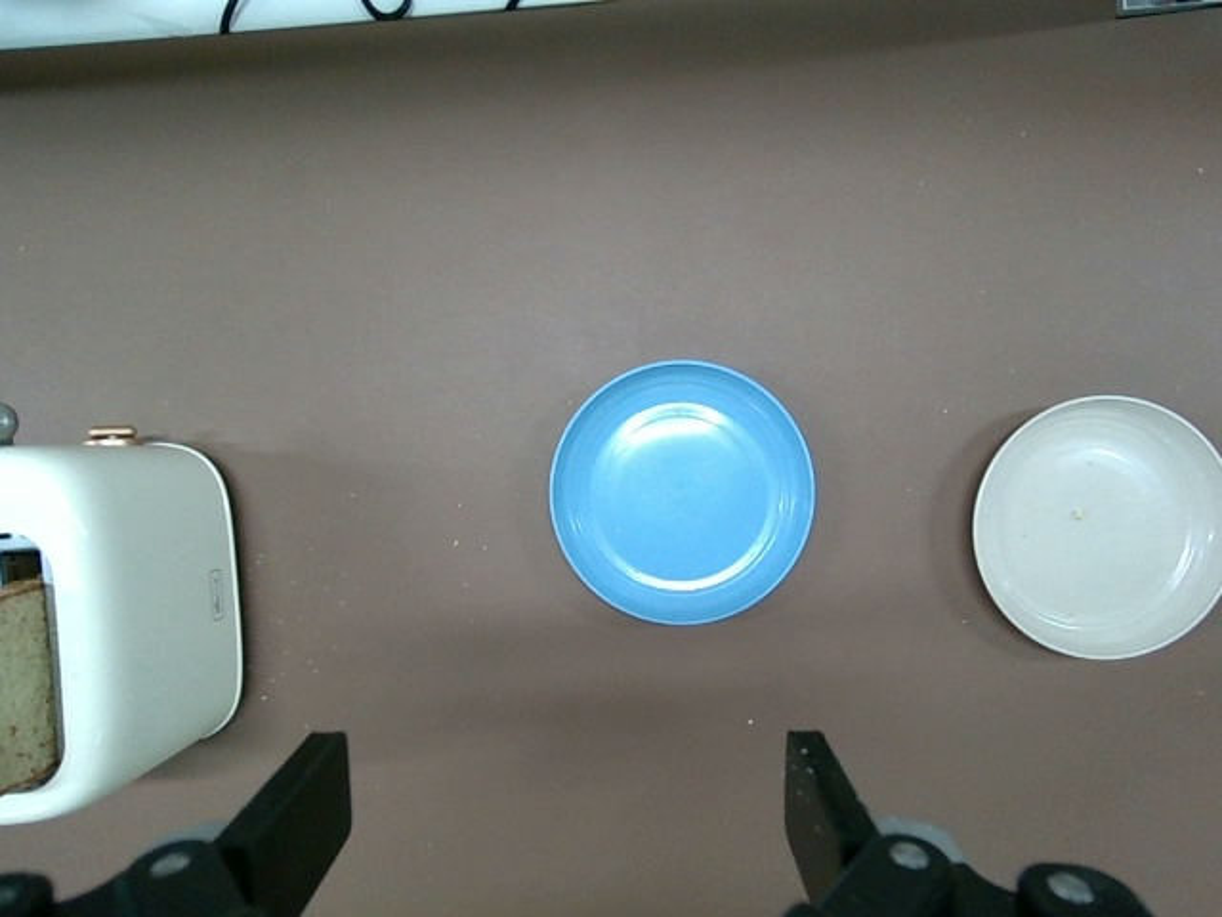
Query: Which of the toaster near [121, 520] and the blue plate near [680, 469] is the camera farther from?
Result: I'd go with the blue plate.
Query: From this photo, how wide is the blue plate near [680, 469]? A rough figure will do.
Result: Best guess: 199mm.
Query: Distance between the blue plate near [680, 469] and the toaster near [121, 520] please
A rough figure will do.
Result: Somewhere around 375mm.
